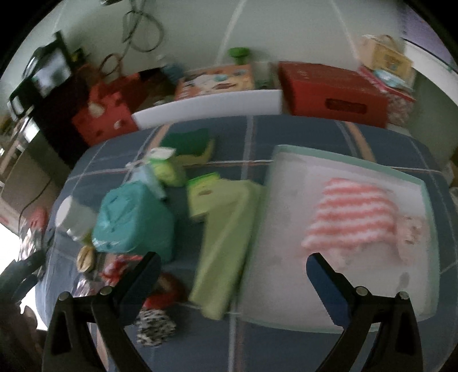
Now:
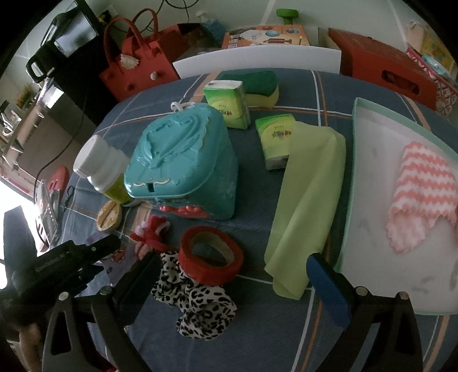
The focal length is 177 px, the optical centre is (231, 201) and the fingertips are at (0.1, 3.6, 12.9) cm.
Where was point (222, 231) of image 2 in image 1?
[164, 271]
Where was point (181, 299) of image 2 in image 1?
[138, 320]
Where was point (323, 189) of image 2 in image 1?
[232, 238]
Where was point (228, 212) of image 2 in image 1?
[166, 257]
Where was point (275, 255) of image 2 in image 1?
[196, 290]
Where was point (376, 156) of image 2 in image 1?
[295, 197]
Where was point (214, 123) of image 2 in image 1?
[144, 199]
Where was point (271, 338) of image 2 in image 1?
[207, 349]
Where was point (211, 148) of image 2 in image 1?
[142, 220]
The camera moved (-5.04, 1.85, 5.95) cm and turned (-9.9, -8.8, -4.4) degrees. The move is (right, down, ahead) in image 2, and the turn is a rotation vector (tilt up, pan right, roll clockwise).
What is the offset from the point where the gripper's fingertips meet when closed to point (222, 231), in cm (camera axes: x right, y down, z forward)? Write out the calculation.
In image 1: (164, 271)
Lens distortion: too large to triangulate
Estimated depth ≈ 16.4 cm
Right of the camera = (x − centre x) × depth / focal length = (222 − 231) × 16.4 / 177 = -0.8 cm
Down from the camera = (y − centre y) × depth / focal length = (231 − 201) × 16.4 / 177 = 2.8 cm
Offset = (right, down, depth) − fingertips = (-0.8, 2.8, 16.4) − (0.1, 3.6, 12.9) = (-0.9, -0.8, 3.5) cm
Is that point where the fingertips would close? no
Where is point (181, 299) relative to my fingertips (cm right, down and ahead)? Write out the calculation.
In image 1: (138, 320)
Lens distortion: too large to triangulate
Estimated depth ≈ 13.4 cm
Right of the camera ≈ -4.5 cm
Down from the camera ≈ 8.7 cm
Offset = (right, down, depth) − fingertips = (-4.5, 8.7, 13.4) − (0.1, 3.6, 12.9) = (-4.6, 5.1, 0.5) cm
Is that point where the fingertips would close? no
